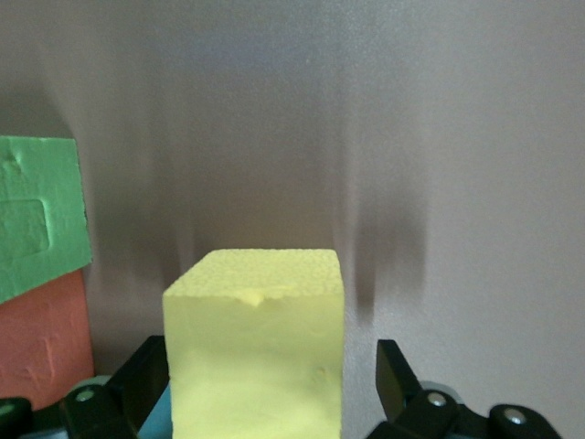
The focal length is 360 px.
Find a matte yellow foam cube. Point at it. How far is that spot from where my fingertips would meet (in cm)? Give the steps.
Where the fingertips would meet: at (273, 357), depth ≈ 16.4 cm
Matte yellow foam cube: at (257, 351), depth ≈ 10.7 cm
Forward = object depth - fingertip depth = 10.7 - 16.4 = -5.7 cm
Right of the fingertips ≈ -0.1 cm
Down from the fingertips ≈ -2.3 cm
Distance = √(forward² + right² + down²) = √((-5.7)² + (-0.1)² + (-2.3)²) = 6.1 cm
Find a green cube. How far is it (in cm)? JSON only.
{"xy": [37, 215], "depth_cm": 14.4}
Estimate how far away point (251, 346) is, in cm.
10.7
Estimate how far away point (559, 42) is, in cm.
14.7
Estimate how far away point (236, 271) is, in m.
0.13
